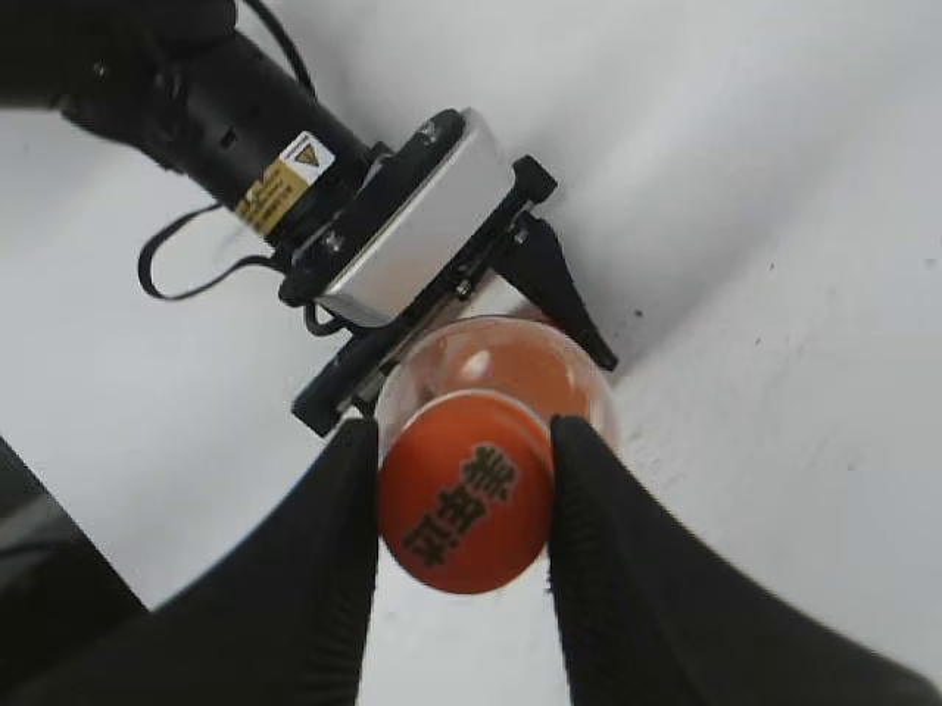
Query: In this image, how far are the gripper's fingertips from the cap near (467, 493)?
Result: 0.3 inches
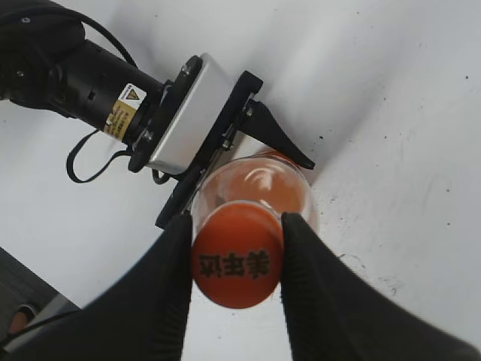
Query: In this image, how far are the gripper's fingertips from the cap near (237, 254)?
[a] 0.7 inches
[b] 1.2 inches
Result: [a]
